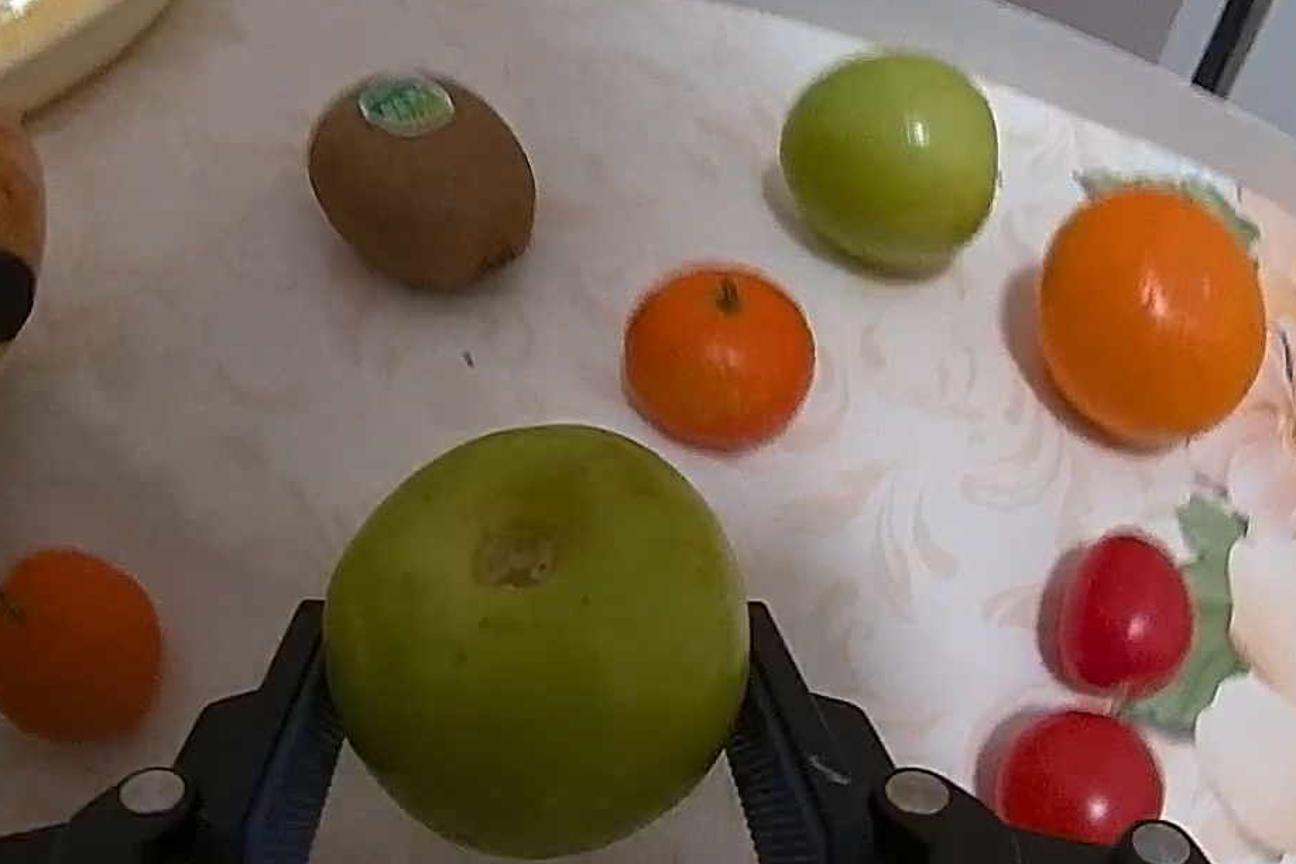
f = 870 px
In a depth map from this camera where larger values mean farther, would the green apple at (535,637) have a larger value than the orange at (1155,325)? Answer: no
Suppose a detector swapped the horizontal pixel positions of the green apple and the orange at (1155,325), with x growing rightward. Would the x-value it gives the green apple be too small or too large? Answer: too large
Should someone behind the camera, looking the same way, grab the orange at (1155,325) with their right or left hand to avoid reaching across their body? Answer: right
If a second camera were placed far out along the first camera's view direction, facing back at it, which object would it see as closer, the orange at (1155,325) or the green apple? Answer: the orange
